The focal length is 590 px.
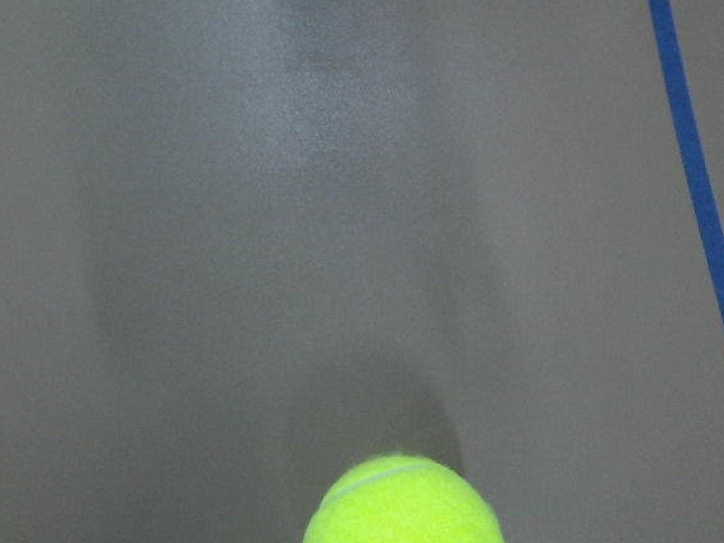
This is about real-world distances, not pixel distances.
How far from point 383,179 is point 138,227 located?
0.341 feet

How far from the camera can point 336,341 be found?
241 millimetres

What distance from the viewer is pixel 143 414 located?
0.769 ft

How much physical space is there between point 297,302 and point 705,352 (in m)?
0.17

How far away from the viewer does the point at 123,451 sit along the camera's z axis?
0.23m

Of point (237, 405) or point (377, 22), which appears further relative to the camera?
point (377, 22)

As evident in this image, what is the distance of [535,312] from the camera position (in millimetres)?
245

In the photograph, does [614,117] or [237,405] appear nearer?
[237,405]

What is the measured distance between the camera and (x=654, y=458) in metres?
0.24

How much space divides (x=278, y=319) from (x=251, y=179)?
0.06 metres

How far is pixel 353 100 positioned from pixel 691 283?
0.17m

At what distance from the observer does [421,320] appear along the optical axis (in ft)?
0.80

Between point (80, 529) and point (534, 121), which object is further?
point (534, 121)

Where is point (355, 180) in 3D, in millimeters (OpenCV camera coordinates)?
(-3, -39, 249)

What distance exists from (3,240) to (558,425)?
24.0 cm

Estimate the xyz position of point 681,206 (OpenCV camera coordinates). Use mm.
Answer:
(140, -29, 254)

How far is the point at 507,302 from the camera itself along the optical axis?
0.805 ft

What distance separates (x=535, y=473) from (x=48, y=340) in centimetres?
20.3

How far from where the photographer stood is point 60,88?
0.812ft

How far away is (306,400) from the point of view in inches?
9.35

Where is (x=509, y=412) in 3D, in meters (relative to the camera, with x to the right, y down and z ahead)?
(0.060, 0.058, 0.240)
